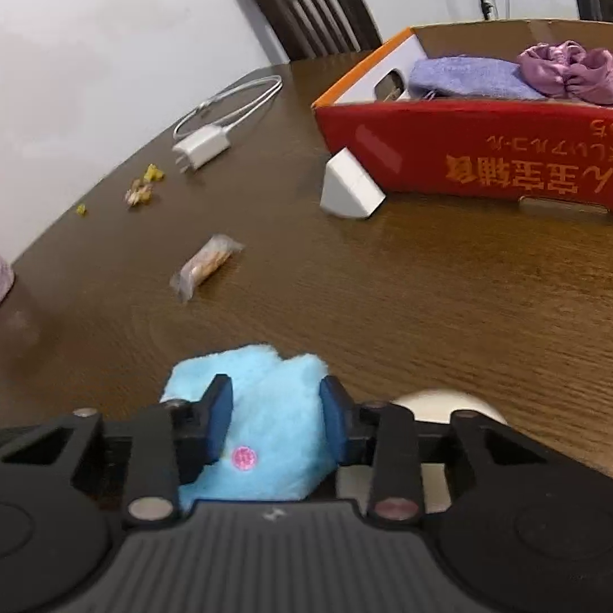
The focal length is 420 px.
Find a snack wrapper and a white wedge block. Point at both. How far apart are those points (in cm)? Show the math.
Snack wrapper: at (207, 264), depth: about 28.6 cm
White wedge block: at (347, 191), depth: about 26.4 cm
Difference across the image: about 10.4 cm
Depth difference = 28.6 - 26.4 = 2.2 cm
Distance = sqrt(difference across the image^2 + depth difference^2) = sqrt(10.4^2 + 2.2^2) = 10.6 cm
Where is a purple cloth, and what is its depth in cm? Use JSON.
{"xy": [466, 75], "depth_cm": 31.6}
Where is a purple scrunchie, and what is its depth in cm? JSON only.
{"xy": [567, 67], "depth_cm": 25.1}
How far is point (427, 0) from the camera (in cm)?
129.7
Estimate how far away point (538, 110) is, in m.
0.174
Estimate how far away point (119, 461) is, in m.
0.084
